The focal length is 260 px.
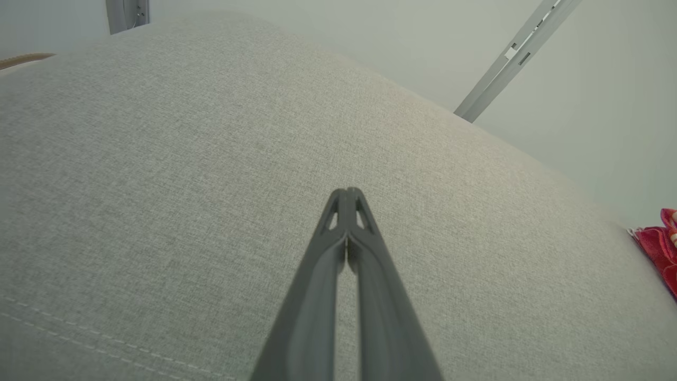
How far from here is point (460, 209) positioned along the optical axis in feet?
0.858

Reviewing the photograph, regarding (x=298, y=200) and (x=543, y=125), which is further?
(x=543, y=125)

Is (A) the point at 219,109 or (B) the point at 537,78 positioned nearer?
(A) the point at 219,109

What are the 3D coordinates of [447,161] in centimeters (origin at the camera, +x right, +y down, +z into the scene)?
(13.2, -2.5, 31.3)

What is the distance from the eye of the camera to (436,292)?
0.195 m

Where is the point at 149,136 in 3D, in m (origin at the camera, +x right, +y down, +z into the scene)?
(-0.137, -0.033, 0.184)

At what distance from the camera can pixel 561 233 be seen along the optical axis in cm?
31.2

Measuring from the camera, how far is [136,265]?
138 mm

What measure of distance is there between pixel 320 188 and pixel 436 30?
645mm

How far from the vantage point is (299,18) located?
0.686 metres

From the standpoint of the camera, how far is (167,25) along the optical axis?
30.8 cm

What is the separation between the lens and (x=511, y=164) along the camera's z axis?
0.391 metres

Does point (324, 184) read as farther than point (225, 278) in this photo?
Yes

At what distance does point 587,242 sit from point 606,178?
761mm

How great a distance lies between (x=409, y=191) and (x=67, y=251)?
9.63 inches

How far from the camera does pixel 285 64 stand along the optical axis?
12.81 inches

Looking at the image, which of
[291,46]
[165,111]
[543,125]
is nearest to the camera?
[165,111]

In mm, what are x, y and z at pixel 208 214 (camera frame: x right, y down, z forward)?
(-85, 21, 168)

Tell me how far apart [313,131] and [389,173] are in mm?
85

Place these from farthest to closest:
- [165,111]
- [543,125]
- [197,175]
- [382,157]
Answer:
1. [543,125]
2. [382,157]
3. [165,111]
4. [197,175]

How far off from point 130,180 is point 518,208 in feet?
1.247

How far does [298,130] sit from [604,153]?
1.023 meters

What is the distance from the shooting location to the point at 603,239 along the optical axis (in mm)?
356
